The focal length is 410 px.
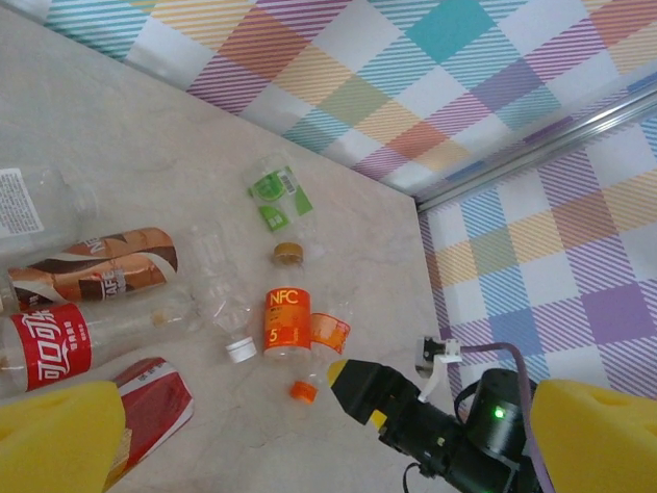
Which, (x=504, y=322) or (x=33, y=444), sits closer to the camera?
(x=33, y=444)

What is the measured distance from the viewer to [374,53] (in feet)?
1.851

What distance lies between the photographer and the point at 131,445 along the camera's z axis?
32.5 centimetres

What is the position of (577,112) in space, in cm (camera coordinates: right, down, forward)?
(45.2, -24.3, 74.1)

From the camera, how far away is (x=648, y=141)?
70.0 cm

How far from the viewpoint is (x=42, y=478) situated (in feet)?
0.222

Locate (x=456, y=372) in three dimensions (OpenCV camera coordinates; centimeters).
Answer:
(27.1, 26.8, 86.5)

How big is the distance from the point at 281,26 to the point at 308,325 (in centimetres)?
37.5

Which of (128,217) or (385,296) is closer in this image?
(128,217)

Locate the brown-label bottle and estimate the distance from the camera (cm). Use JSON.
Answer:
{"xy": [100, 269], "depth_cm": 36.2}

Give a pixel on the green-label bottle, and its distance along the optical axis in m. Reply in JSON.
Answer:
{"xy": [277, 195], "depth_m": 0.563}

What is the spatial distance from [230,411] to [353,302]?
279mm

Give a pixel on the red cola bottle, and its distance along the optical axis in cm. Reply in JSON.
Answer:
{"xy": [58, 345], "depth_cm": 31.4}

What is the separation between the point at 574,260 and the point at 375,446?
489mm

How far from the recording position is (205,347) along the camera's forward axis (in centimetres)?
46.6

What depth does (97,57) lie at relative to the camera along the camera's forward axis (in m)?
0.493

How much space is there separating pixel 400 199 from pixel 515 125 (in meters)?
0.268

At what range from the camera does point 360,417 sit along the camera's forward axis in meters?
0.406

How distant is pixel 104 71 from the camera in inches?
19.42

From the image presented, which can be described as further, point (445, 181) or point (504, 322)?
point (445, 181)
